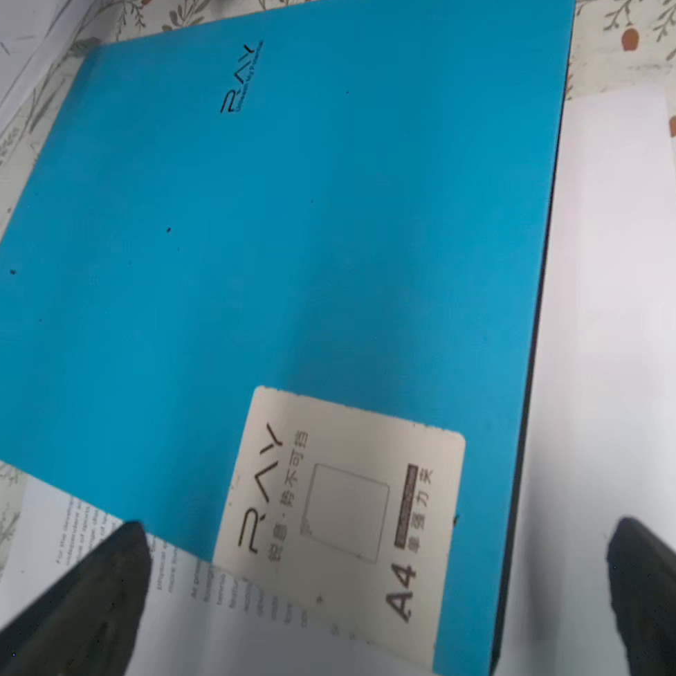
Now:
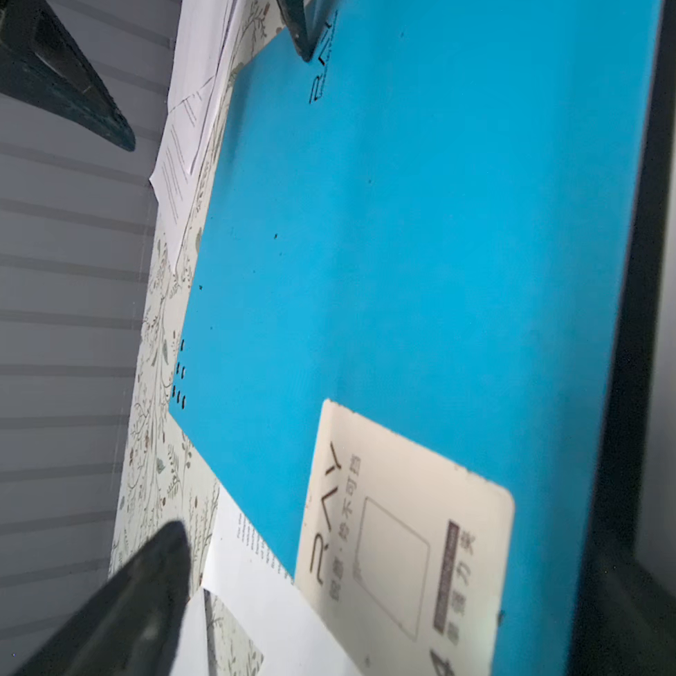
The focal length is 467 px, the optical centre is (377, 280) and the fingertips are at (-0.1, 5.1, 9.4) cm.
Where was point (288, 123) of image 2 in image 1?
[179, 120]
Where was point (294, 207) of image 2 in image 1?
[190, 202]
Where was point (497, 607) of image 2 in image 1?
[452, 514]
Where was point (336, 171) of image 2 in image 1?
[254, 180]
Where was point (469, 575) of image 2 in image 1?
[428, 499]
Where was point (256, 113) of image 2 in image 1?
[119, 96]
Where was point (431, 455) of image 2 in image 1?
[388, 419]
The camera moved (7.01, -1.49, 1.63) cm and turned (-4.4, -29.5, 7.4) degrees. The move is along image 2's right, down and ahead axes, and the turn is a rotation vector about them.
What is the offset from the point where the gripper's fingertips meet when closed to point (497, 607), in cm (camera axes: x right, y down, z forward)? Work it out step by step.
In image 1: (452, 514)
Lens distortion: small
Corrected for the turn = (452, 514) rotated by (4.4, 29.5, -7.4) degrees = (779, 496)
Disparity in x = 779 - 497 = 282 px
Pixels from centre = 779 - 377 = 402 px
Depth = (focal length * move right - pixels from centre * move ahead) / disparity = (467 * 7.01 - 402 * 1.63) / 282 = (3273.67 - 655.26) / 282 = 2618.41 / 282 = 9.3 cm
Right of the camera: about 2.4 cm
Down from the camera: about 6.1 cm
Offset = (right, down, depth) - fingertips = (2.4, 6.1, 9.3) - (-0.1, 5.1, 9.4) = (2.5, 1.0, -0.1) cm
If I closed now, would that point be between the fingertips? maybe
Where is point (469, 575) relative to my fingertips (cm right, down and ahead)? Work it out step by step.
In image 1: (428, 499)
Lens distortion: small
Corrected for the turn = (428, 499) rotated by (4.4, 29.5, -7.4) degrees = (740, 475)
Disparity in x = 740 - 469 = 271 px
Pixels from centre = 740 - 377 = 363 px
Depth = (focal length * move right - pixels from centre * move ahead) / disparity = (467 * 7.01 - 363 * 1.63) / 271 = (3273.67 - 591.69) / 271 = 2681.98 / 271 = 9.9 cm
Right of the camera: about 2.0 cm
Down from the camera: about 5.8 cm
Offset = (right, down, depth) - fingertips = (2.0, 5.8, 9.9) - (-0.1, 5.1, 9.4) = (2.1, 0.7, 0.5) cm
If I closed now, would that point be between the fingertips? maybe
